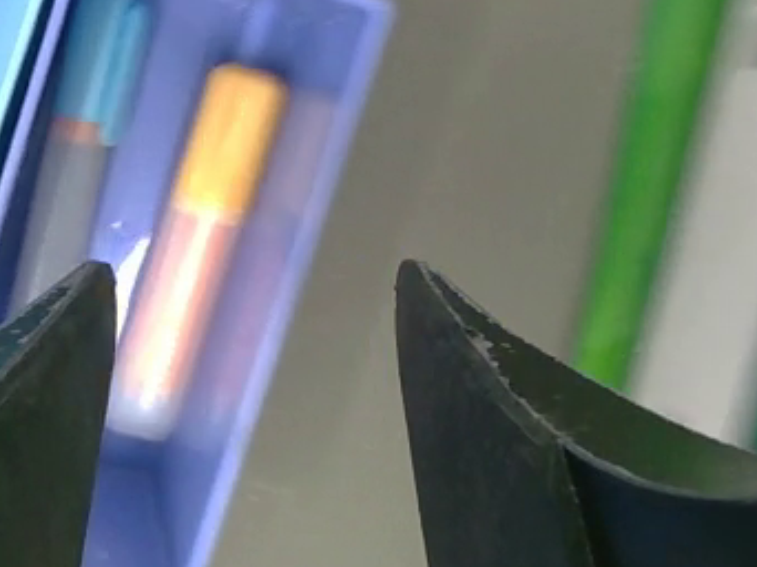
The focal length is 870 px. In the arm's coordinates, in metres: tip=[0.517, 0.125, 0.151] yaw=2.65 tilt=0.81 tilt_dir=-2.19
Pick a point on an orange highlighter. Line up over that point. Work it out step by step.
Orange highlighter: at (244, 100)
Going straight down, the gripper lands at: (207, 205)
Offset right in the picture ≈ 0.010 m
Offset up in the picture ≈ 0.032 m
Picture right, in the arm's axes = (cos(yaw), sin(yaw)) = (cos(2.65), sin(2.65)) = (-0.882, 0.472)
Picture up, in the arm's axes = (-sin(yaw), cos(yaw)) = (-0.472, -0.882)
Move = offset right × picture right + offset up × picture up = 0.010 × (-0.882, 0.472) + 0.032 × (-0.472, -0.882) = (-0.024, -0.024) m
Goal = tip + move = (0.517, 0.125) + (-0.024, -0.024) = (0.493, 0.101) m
Distance to move = √((-0.024)² + (-0.024)²) = 0.034 m
Lined up before moving (within 0.02 m)? 0.034 ≥ 0.02, so no
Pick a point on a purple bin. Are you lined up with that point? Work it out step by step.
Purple bin: at (224, 3)
Going straight down, the gripper lands at: (207, 205)
Offset right in the picture ≈ 0.006 m
Offset up in the picture ≈ 0.061 m
Picture right, in the arm's axes = (cos(yaw), sin(yaw)) = (cos(2.65), sin(2.65)) = (-0.882, 0.472)
Picture up, in the arm's axes = (-sin(yaw), cos(yaw)) = (-0.472, -0.882)
Move = offset right × picture right + offset up × picture up = 0.006 × (-0.882, 0.472) + 0.061 × (-0.472, -0.882) = (-0.034, -0.051) m
Goal = tip + move = (0.517, 0.125) + (-0.034, -0.051) = (0.483, 0.074) m
Distance to move = √((-0.034)² + (-0.051)²) = 0.061 m
Lined up (within 0.02 m)? 0.061 ≥ 0.02, so no
